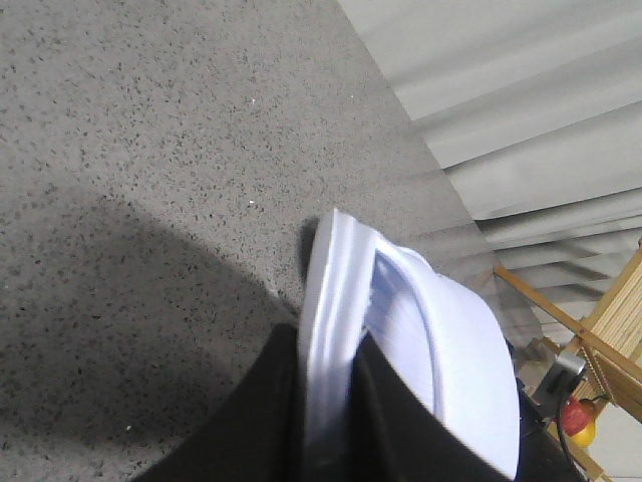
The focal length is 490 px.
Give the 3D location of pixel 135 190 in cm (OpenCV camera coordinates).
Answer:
(-9.5, -1.6, 25.5)

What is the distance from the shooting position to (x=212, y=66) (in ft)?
1.08

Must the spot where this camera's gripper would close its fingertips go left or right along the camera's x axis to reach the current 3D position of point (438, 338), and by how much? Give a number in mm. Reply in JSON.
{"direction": "right", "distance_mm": 29}

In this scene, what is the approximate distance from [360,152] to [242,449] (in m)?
0.47

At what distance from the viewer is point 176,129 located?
0.29 m

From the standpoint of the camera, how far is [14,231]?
0.651 ft

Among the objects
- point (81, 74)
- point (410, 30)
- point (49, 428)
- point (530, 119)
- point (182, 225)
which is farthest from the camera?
point (530, 119)

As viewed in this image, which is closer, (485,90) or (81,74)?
(81,74)

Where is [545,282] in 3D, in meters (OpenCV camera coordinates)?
(0.516, 0.142, 1.150)

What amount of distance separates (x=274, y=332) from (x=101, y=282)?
0.495 ft

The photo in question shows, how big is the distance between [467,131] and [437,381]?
2.150ft

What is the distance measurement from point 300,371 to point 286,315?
0.835ft

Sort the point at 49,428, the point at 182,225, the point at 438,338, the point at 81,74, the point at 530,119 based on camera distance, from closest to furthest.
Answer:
the point at 438,338
the point at 49,428
the point at 81,74
the point at 182,225
the point at 530,119

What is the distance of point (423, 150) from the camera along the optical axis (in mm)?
723

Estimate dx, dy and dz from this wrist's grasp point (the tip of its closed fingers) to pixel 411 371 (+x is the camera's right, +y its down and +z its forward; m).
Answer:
(0.025, 0.008, 0.020)

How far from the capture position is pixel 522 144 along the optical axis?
0.78 metres

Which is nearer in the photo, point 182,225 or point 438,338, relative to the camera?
point 438,338

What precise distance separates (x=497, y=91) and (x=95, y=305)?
590 mm

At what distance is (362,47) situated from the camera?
1.917ft

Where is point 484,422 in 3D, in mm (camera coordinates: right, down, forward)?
(41, 51, 127)

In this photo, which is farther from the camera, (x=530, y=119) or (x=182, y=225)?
(x=530, y=119)

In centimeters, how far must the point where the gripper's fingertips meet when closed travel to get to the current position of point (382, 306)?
3.0

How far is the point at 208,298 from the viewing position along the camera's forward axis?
283 mm

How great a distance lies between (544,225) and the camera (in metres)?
0.96

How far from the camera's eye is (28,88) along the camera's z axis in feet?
0.71

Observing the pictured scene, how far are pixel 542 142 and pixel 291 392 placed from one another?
0.77 meters

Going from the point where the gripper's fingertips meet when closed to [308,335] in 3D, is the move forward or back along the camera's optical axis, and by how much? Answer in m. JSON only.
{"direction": "back", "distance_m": 0.021}
